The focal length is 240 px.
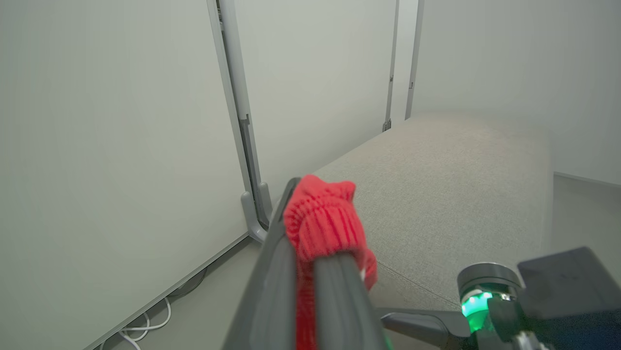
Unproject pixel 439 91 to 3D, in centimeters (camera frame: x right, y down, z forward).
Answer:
(67.7, -40.3, 123.4)

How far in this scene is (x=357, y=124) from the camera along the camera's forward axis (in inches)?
49.54

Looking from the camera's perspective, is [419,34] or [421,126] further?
[419,34]

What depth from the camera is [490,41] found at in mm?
1006

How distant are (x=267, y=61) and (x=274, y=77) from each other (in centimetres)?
5.8

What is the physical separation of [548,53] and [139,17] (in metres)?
1.38

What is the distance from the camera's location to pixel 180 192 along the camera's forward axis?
2.087 ft

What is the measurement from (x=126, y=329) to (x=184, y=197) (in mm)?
411

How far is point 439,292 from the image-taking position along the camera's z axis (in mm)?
351

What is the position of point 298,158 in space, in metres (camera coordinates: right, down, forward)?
(-0.052, -0.037, 0.979)

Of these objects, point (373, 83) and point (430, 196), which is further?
point (373, 83)

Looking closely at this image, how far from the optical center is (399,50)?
128.8 centimetres

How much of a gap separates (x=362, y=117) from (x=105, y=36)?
107.9 cm

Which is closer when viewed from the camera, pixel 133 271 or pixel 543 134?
pixel 133 271

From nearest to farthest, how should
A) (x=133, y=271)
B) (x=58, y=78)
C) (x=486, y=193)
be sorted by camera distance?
(x=58, y=78) < (x=486, y=193) < (x=133, y=271)

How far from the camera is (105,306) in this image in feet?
1.81

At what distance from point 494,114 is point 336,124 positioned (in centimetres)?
73.8

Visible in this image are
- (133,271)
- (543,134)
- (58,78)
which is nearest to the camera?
(58,78)

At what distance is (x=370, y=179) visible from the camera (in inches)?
23.40

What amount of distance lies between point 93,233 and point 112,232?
36 millimetres

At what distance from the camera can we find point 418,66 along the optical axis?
1.25m

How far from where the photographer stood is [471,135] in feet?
2.61

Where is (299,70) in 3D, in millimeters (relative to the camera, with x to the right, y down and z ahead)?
(-40, -348, 843)
